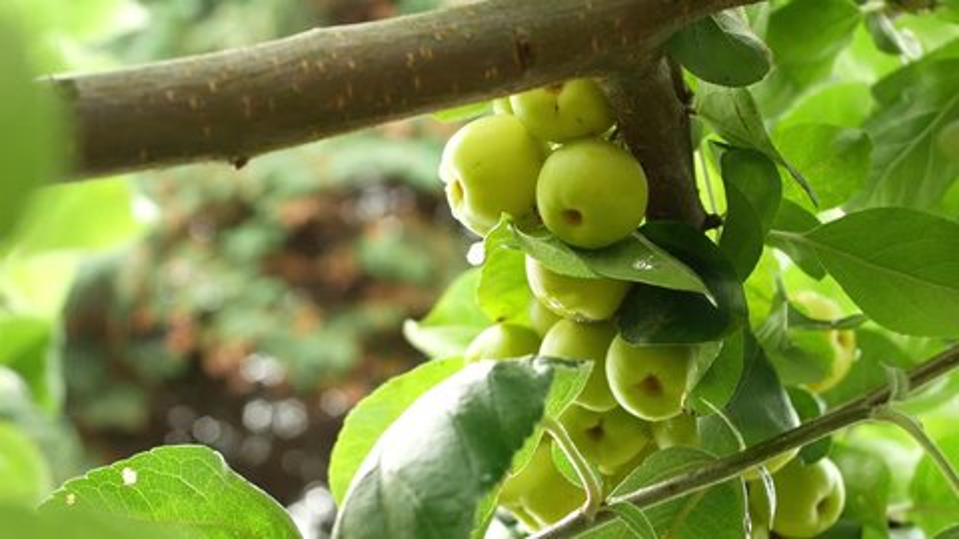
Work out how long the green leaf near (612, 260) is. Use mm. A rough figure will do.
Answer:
59 mm
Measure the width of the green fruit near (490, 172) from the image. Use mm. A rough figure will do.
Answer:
38 mm
